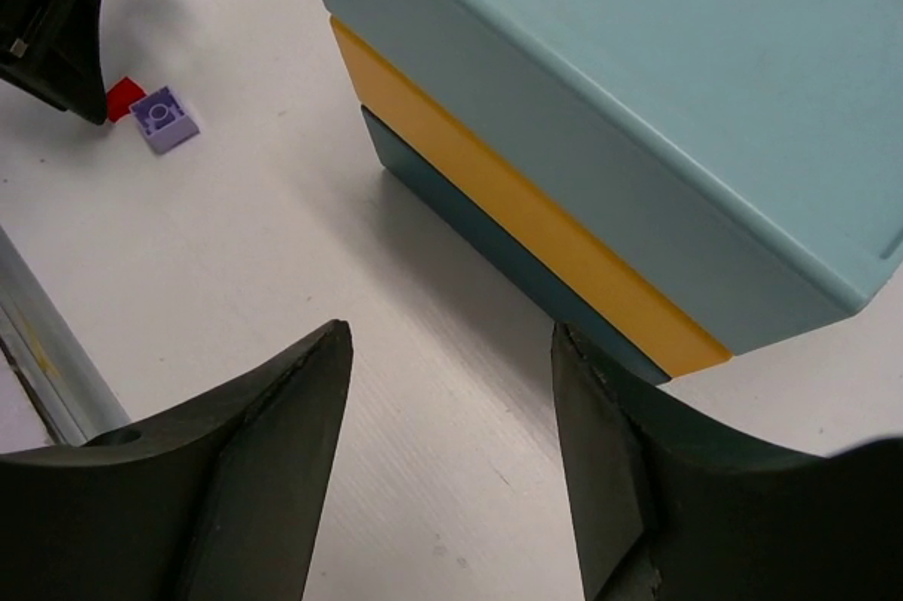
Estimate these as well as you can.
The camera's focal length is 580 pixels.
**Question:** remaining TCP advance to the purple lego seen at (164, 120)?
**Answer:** 10.0 inches

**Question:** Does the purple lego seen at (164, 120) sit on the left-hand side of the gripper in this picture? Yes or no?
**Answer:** yes

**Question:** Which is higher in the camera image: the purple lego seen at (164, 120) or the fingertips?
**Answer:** the purple lego seen at (164, 120)

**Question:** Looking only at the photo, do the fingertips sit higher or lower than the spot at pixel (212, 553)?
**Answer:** higher

